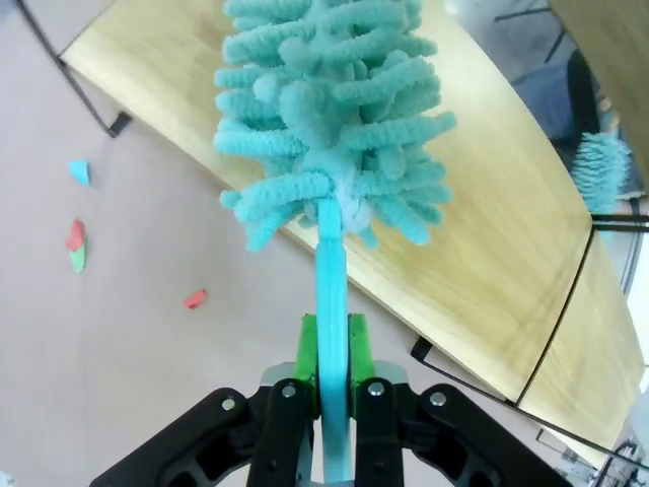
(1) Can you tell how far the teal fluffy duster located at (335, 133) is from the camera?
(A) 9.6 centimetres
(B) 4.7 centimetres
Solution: A
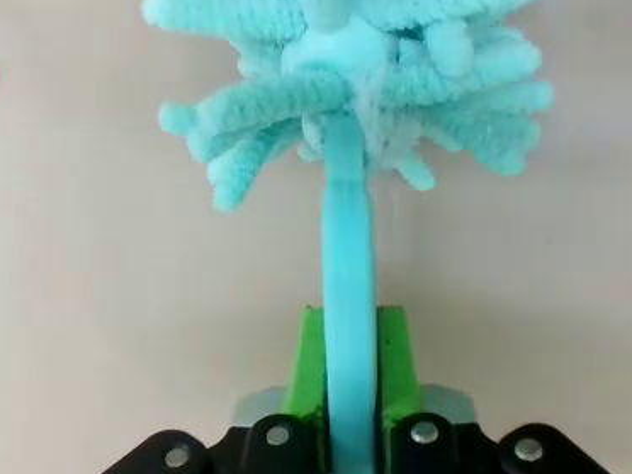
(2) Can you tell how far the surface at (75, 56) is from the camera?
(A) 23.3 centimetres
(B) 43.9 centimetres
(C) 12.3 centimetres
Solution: A
